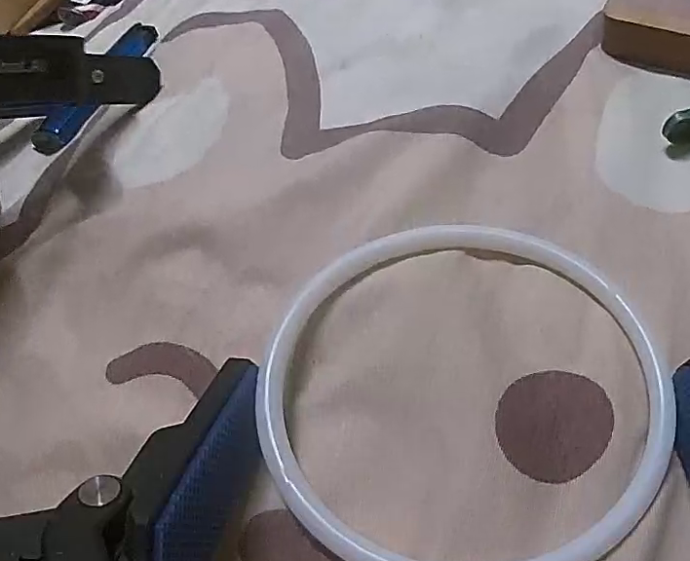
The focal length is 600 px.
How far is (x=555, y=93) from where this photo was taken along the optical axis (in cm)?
16.5

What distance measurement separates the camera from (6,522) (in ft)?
0.257

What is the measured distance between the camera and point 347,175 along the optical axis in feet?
0.527

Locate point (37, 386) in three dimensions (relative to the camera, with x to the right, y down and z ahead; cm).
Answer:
(-8.1, 2.9, 14.2)

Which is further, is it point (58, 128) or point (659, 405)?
point (58, 128)

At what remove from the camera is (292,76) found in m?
0.204

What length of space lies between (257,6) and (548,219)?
184 mm

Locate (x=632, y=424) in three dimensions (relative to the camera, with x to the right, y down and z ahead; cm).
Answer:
(5.1, 2.8, 9.9)

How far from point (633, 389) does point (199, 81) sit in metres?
0.189

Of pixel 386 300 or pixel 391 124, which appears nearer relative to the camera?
pixel 386 300

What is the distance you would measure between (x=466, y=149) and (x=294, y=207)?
4.8 cm

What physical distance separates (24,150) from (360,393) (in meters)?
0.190

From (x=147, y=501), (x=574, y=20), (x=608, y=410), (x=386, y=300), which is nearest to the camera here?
(x=147, y=501)

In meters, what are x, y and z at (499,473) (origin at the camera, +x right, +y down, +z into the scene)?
(0.026, 0.035, 0.101)

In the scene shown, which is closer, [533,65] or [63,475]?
[63,475]

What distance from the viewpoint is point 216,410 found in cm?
10.4

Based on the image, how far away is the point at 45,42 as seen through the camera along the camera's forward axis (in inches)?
5.98

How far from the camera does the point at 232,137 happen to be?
0.189 m

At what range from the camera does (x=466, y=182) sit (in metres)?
0.148

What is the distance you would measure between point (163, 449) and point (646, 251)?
0.107 meters

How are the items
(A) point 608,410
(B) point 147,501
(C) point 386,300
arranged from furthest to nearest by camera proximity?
(C) point 386,300, (A) point 608,410, (B) point 147,501

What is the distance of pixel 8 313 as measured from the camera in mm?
163

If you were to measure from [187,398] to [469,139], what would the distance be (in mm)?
99
